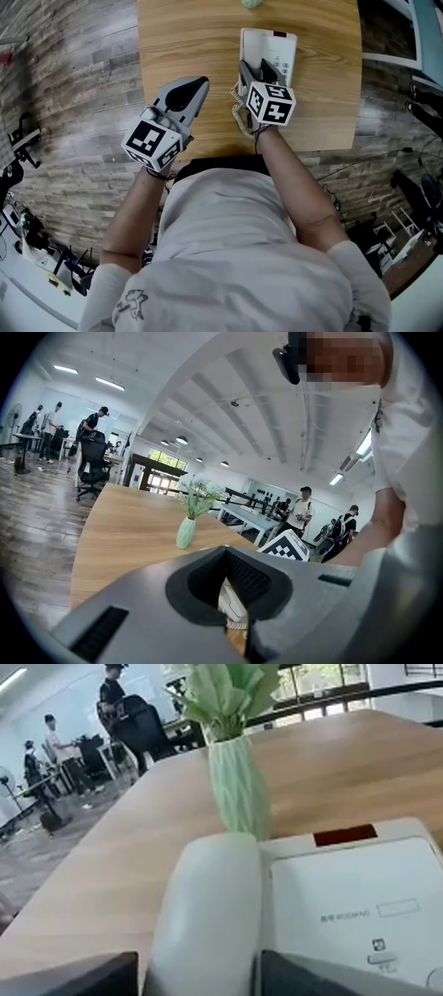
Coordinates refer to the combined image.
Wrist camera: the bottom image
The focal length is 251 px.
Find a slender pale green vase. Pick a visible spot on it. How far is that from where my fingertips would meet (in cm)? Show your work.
Where the fingertips would meet: pixel (183, 949), depth ~ 10.7 cm
Slender pale green vase: pixel (243, 786), depth ~ 23.1 cm
Forward = object depth - fingertip depth = 23.1 - 10.7 = 12.4 cm
Right of the fingertips ~ 4.8 cm
Down from the fingertips ~ -9.5 cm
Distance = sqrt(forward**2 + right**2 + down**2) = sqrt(12.4**2 + 4.8**2 + (-9.5)**2) = 16.3 cm
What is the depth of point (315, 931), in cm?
11.6
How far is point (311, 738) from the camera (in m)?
0.59
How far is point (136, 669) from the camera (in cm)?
458.0
